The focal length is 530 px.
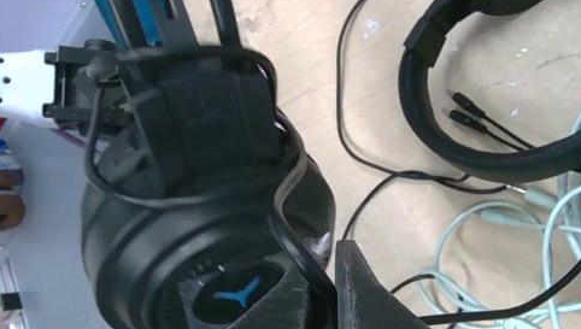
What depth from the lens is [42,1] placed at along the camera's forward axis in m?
0.774

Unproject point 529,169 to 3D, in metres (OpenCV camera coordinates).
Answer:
(0.139, 0.003, 0.293)

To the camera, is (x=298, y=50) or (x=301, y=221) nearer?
(x=301, y=221)

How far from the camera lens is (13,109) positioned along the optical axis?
473mm

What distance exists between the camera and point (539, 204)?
34.8 centimetres

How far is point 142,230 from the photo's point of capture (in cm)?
18.4

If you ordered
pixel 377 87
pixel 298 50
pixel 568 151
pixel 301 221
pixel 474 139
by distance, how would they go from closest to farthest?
pixel 301 221 < pixel 568 151 < pixel 474 139 < pixel 377 87 < pixel 298 50

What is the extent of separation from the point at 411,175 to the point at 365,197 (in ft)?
0.160

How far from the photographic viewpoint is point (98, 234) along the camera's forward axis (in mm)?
193

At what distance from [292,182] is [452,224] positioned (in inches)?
8.84

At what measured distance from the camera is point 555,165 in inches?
11.21

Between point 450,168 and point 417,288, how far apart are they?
9.9 cm

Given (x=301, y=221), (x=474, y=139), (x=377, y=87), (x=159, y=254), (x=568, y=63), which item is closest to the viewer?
(x=159, y=254)

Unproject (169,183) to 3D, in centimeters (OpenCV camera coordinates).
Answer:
(-4.1, 0.7, 18.3)

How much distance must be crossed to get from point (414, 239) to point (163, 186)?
0.276 m

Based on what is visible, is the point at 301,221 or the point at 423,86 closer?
the point at 301,221

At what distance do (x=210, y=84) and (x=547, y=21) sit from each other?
0.285m

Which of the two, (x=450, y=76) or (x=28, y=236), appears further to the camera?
(x=28, y=236)

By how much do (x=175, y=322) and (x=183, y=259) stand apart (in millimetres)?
32

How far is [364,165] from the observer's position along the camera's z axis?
0.452 metres

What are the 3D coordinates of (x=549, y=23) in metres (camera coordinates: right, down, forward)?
(0.182, -0.100, 0.358)

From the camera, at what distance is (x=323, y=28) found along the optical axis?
0.493m

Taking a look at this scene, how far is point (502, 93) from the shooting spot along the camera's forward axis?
1.234 feet
